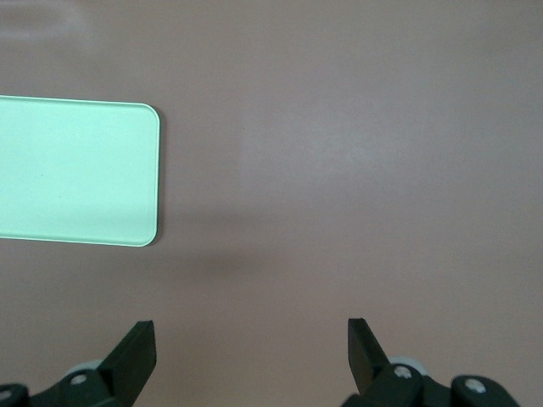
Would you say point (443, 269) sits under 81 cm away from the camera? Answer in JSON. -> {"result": true}
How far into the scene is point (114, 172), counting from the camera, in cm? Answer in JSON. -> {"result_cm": 61.1}
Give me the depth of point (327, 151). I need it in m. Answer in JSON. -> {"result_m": 0.602}
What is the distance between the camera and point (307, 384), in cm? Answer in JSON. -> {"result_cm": 64.3}
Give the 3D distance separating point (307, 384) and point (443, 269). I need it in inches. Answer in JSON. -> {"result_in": 13.6}
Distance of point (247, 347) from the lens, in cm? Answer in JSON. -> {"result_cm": 63.9}
